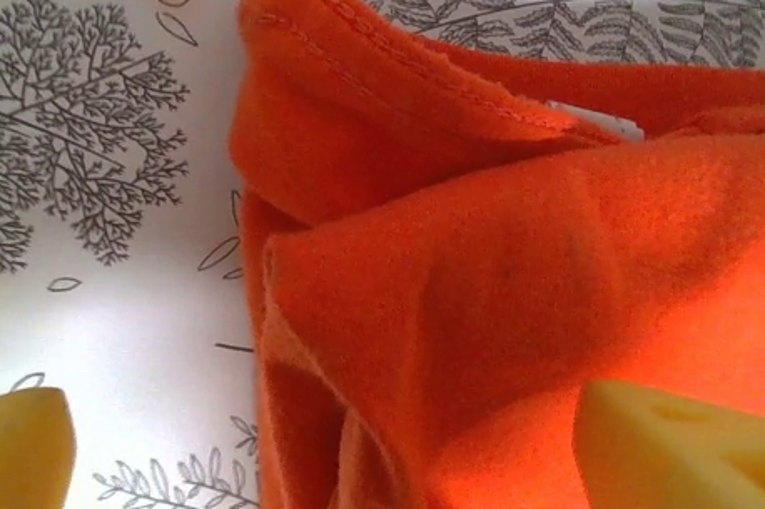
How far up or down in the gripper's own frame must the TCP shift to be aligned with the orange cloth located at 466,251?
Up 2.3 cm.
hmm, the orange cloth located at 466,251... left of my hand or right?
Right.
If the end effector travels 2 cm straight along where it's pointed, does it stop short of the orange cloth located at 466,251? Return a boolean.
False
